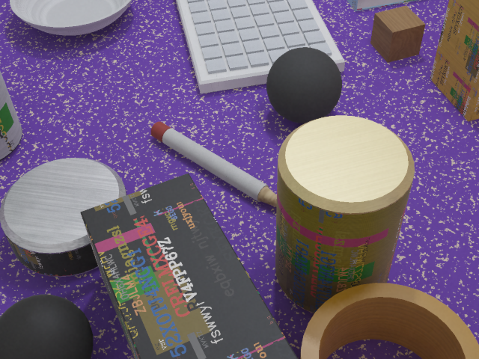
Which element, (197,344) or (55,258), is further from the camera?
(55,258)

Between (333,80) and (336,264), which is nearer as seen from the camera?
(336,264)

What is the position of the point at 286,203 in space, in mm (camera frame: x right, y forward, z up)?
(26, 348, -13)

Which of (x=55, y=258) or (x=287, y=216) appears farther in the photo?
(x=55, y=258)

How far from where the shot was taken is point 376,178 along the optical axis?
333 millimetres

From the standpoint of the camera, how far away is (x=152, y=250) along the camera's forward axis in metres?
0.36

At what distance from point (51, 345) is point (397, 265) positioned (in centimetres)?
22.7

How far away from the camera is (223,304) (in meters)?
0.33

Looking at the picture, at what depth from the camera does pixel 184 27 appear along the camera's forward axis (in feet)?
1.98

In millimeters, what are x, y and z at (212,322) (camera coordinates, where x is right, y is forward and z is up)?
(-14, 324, -73)

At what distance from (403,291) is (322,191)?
0.08 m

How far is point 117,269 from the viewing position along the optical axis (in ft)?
1.14

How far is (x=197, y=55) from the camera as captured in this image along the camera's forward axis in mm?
570

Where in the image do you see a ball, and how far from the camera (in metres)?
(304,84), 0.482 metres

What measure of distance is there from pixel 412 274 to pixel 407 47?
0.24 metres

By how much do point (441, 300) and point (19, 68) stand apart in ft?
1.37

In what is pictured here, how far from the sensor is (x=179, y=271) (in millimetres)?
346

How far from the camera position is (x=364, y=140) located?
1.158 ft
